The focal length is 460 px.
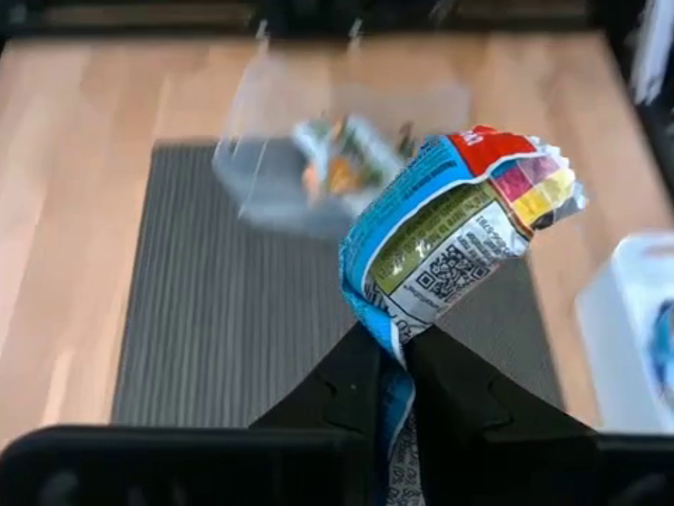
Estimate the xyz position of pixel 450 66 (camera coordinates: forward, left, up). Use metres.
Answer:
(0.526, -0.130, 0.214)

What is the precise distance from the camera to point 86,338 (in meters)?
0.38

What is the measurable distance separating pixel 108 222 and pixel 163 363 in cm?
15.2

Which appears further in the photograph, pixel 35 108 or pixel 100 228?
pixel 35 108

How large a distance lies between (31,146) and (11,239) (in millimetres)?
110

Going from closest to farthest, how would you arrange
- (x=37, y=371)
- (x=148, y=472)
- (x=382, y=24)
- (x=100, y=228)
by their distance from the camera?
(x=148, y=472) → (x=37, y=371) → (x=100, y=228) → (x=382, y=24)

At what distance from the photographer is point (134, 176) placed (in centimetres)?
45.2

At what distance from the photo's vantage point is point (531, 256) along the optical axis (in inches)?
16.48

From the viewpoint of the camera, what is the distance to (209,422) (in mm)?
349

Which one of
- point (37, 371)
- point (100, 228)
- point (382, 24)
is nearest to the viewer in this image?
point (37, 371)

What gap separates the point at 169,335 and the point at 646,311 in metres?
0.41

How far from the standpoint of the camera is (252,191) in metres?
0.45

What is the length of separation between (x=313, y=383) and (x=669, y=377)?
37.9 cm

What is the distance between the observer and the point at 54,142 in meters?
0.47

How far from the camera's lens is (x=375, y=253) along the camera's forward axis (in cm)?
9.1

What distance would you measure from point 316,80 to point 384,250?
0.47 metres

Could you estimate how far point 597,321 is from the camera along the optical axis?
362 millimetres

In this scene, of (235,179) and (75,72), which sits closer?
(235,179)

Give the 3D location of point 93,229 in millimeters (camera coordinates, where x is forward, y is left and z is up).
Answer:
(424, 230, 22)

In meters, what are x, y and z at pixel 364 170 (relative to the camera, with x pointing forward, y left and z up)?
(0.409, -0.024, 0.073)

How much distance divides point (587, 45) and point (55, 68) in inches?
24.64

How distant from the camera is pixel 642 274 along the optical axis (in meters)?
0.39
